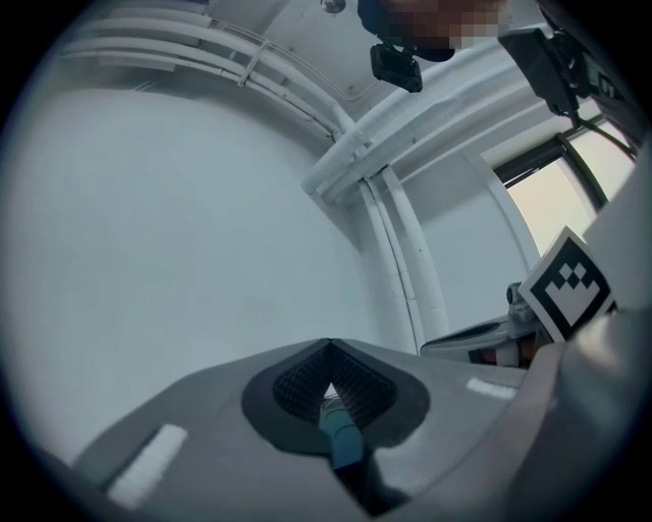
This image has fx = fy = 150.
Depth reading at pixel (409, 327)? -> About 0.709 meters
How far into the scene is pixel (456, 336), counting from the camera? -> About 0.122 meters
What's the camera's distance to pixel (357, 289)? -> About 1.027 meters
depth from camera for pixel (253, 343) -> About 0.500 meters
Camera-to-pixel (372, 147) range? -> About 0.809 meters
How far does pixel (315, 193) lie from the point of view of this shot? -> About 1.097 meters
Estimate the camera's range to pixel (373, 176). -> About 0.966 meters
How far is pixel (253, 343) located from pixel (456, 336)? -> About 0.599 meters
